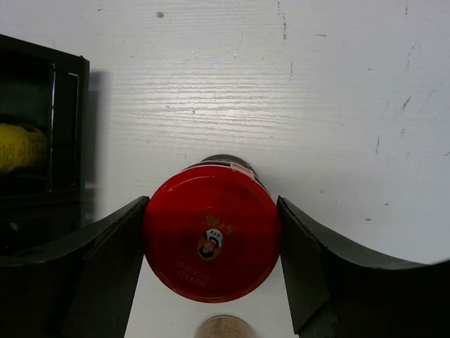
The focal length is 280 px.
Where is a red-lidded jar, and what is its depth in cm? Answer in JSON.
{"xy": [211, 228], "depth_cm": 12.4}
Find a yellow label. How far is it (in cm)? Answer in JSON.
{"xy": [22, 142], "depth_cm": 21.5}
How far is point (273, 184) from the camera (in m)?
0.256
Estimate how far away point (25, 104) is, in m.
0.257
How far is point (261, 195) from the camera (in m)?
0.123
